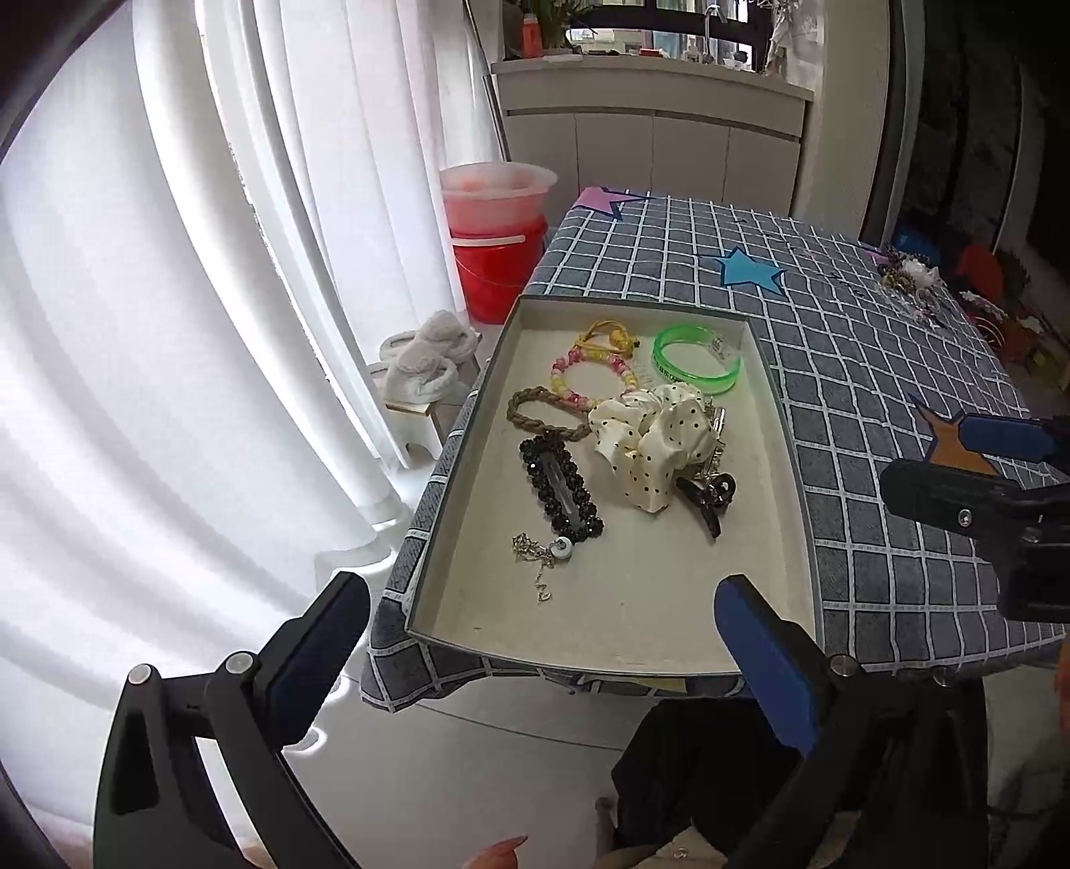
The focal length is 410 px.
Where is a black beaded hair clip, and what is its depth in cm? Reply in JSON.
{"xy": [570, 508], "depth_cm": 24.9}
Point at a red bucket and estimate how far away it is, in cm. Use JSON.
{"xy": [495, 267], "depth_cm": 113.5}
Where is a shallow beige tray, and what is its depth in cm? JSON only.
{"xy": [629, 607], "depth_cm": 21.4}
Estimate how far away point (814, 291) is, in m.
0.413
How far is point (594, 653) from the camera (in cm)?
20.1
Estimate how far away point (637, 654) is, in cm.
19.8
